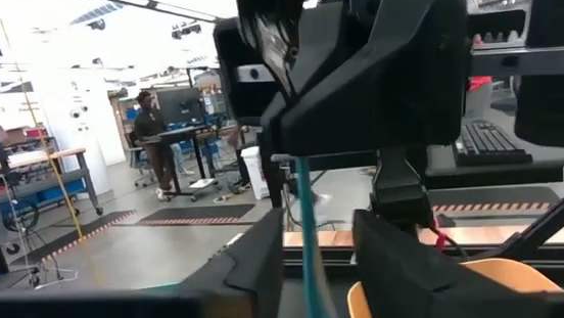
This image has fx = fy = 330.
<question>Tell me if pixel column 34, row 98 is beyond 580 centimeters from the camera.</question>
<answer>No.</answer>
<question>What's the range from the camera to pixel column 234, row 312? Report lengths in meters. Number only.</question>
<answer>0.043</answer>
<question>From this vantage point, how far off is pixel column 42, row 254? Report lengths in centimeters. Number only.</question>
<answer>326.6</answer>
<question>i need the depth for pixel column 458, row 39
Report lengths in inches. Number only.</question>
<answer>4.5</answer>
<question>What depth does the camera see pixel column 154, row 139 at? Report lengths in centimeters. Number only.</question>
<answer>438.7</answer>
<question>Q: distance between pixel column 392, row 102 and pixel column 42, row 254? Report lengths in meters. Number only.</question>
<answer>4.078</answer>
